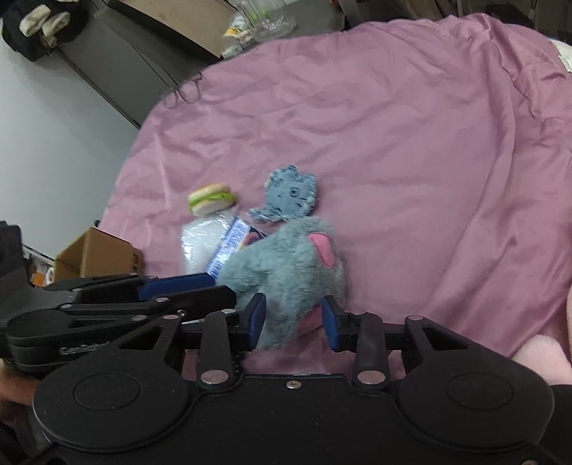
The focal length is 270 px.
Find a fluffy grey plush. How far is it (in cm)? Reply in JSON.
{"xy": [282, 267], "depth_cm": 15.9}
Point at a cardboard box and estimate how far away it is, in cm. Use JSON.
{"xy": [96, 254], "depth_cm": 26.7}
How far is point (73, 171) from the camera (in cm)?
104.6
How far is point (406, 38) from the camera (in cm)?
29.0
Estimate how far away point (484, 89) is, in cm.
21.9
